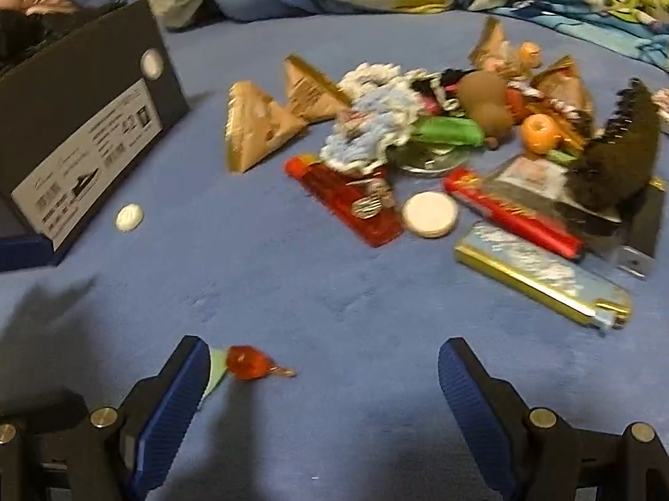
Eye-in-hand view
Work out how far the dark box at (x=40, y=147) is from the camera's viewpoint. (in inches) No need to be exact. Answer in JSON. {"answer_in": 7}
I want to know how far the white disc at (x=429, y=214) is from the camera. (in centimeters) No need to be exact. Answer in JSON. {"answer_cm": 17}
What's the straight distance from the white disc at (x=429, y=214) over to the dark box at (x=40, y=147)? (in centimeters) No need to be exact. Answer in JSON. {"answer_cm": 23}
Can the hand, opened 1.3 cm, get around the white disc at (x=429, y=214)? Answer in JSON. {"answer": false}
